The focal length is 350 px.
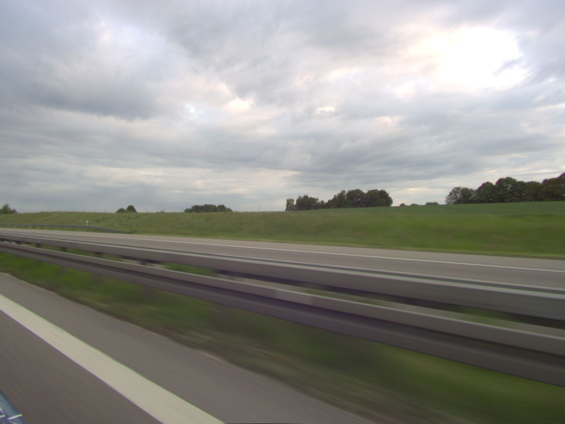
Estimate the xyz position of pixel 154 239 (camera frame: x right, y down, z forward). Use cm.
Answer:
(-1084, 221, 2929)

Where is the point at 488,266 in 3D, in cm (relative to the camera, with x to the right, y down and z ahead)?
(721, 184, 1274)

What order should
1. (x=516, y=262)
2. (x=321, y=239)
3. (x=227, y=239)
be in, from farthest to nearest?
(x=227, y=239) → (x=321, y=239) → (x=516, y=262)

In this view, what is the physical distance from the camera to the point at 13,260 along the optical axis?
1091 cm

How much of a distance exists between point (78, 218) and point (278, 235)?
5117 cm

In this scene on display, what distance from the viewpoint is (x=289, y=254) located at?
16.6m

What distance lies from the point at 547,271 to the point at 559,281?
5.71ft

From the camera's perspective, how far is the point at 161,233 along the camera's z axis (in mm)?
35721

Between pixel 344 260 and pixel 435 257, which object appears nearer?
pixel 344 260

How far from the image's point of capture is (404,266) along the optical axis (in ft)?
42.1

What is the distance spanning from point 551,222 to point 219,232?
24324 mm

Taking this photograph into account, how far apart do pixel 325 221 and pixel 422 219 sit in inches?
288

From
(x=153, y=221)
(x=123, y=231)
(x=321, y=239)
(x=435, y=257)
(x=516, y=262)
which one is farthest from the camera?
(x=153, y=221)

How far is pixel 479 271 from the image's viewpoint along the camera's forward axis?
11.6 meters

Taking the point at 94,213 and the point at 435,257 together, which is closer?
the point at 435,257

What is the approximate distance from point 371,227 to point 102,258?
62.5ft

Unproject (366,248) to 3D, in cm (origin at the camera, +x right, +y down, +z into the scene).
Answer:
(455, 191, 1936)

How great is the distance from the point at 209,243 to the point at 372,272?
14351 mm

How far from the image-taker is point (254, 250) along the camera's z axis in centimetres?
1907

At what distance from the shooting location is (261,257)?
15802 mm

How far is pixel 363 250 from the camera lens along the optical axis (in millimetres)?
18560

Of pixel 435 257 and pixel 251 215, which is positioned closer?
pixel 435 257

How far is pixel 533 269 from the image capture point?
474 inches
